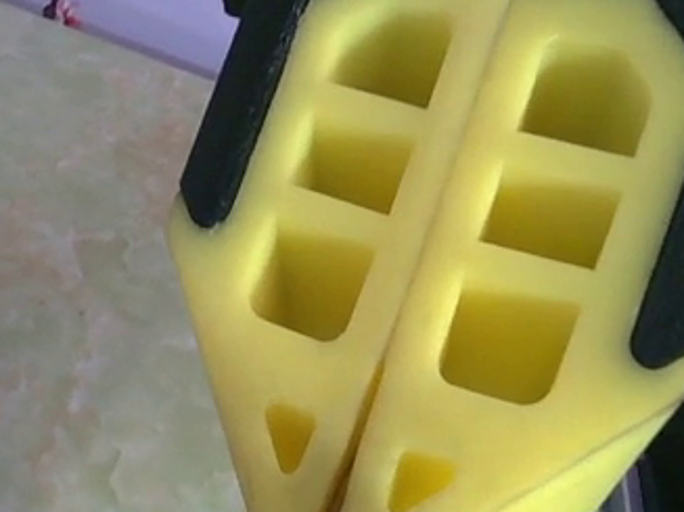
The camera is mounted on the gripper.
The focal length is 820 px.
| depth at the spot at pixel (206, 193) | 8 centimeters |
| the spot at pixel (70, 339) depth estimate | 37 centimeters |
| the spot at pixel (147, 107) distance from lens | 60 centimeters |
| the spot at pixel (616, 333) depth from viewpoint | 7 centimeters |
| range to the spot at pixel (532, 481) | 7 centimeters |
